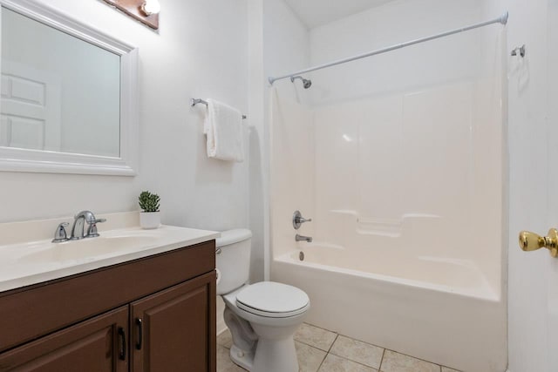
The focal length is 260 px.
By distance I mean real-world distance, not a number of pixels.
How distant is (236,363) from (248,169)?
4.35ft

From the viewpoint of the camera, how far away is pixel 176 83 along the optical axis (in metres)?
1.52

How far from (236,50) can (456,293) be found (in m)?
2.17

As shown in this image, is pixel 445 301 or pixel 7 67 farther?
pixel 445 301

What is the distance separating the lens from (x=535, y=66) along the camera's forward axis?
3.28ft

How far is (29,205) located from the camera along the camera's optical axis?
0.97m

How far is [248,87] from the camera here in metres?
2.10

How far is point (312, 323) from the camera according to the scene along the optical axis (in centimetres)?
188

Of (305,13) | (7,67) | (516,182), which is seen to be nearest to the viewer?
(7,67)

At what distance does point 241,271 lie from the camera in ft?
5.29

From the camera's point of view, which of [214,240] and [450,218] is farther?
[450,218]

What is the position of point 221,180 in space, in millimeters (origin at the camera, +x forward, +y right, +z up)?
(1836, -415, 37)

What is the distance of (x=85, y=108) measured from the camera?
1149 millimetres

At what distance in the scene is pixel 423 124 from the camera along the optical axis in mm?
2207

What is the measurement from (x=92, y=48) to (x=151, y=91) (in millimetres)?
292

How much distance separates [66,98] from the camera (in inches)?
43.1

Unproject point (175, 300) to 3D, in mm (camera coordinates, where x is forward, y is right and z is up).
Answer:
(960, -387, -431)

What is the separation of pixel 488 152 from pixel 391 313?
1315 mm

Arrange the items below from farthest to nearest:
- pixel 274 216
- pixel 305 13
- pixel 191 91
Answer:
pixel 305 13 > pixel 274 216 > pixel 191 91

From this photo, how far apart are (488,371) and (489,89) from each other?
5.65ft

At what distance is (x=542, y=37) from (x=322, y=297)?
173 centimetres

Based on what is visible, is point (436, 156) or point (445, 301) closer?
point (445, 301)

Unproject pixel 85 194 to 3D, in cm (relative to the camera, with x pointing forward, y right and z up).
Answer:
(112, -84, -4)
